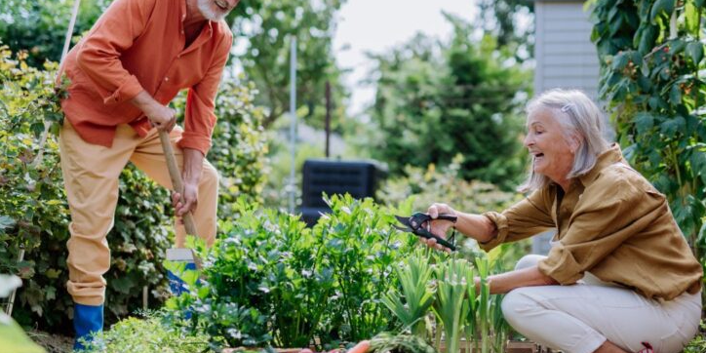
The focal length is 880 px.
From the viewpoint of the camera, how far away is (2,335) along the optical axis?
1.26 meters

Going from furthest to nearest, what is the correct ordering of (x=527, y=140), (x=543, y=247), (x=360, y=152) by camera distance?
(x=360, y=152) → (x=543, y=247) → (x=527, y=140)

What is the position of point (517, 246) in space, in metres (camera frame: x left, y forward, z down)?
(-1.80, 9.62, 0.76)

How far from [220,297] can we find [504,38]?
27.3 meters

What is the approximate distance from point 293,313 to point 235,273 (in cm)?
23

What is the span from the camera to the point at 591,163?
2.89 metres

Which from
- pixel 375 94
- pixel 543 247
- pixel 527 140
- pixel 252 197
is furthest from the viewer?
pixel 375 94

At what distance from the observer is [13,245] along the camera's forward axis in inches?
139

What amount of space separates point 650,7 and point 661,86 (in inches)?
15.1

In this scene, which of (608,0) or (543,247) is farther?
(543,247)

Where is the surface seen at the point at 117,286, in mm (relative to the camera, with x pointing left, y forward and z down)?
(1171, 4380, 545)

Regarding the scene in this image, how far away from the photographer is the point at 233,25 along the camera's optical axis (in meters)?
24.2

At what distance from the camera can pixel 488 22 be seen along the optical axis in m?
29.2

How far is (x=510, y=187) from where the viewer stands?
58.2ft

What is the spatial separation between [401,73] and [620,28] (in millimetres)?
17244

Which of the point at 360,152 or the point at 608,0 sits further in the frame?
the point at 360,152

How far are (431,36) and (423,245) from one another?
26.0m

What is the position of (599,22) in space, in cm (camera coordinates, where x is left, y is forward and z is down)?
(-128, 459, -80)

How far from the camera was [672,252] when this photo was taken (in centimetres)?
281

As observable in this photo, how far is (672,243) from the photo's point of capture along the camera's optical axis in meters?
2.82

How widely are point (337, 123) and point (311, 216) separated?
25172 mm

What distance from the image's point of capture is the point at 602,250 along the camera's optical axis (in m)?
2.73

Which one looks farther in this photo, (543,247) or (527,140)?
(543,247)
